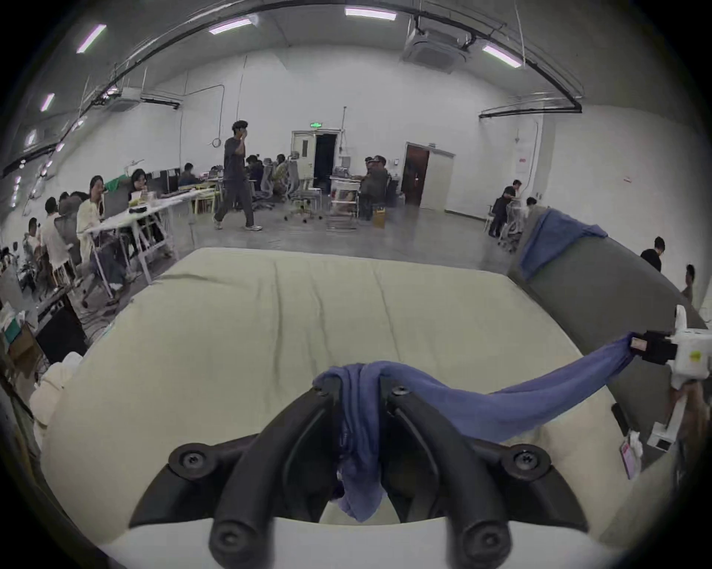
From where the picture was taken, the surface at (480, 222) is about 6458 mm away.
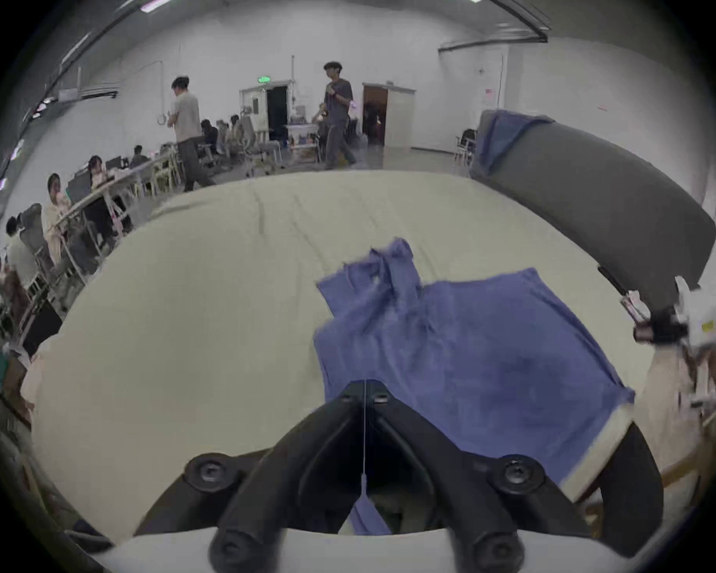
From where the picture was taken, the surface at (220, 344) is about 298 mm away.
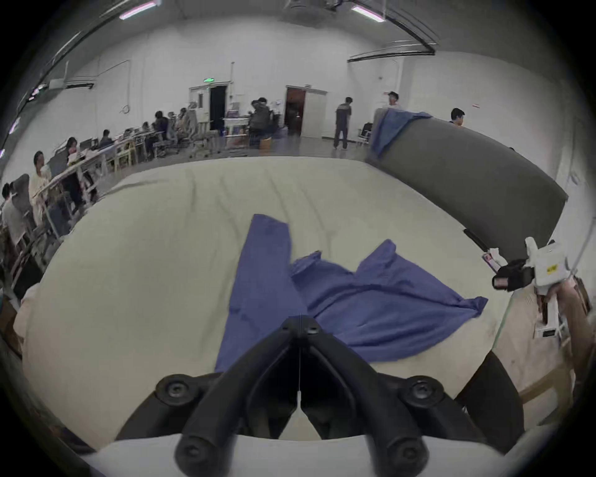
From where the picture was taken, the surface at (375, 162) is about 1261 mm away.
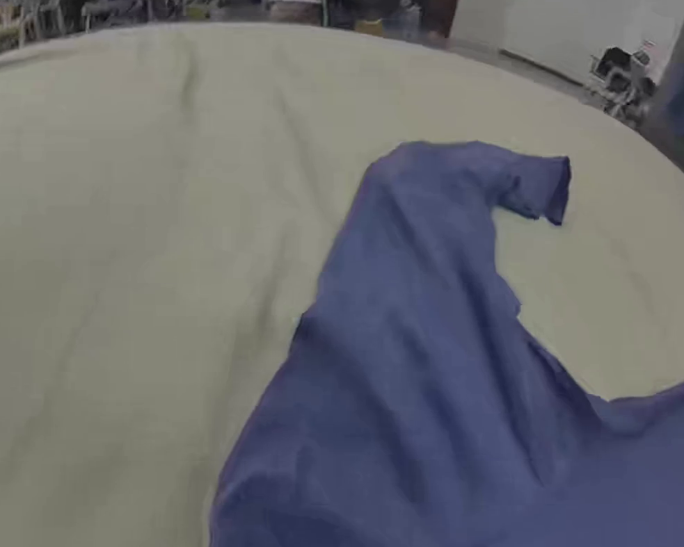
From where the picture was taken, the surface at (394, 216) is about 239 mm away.
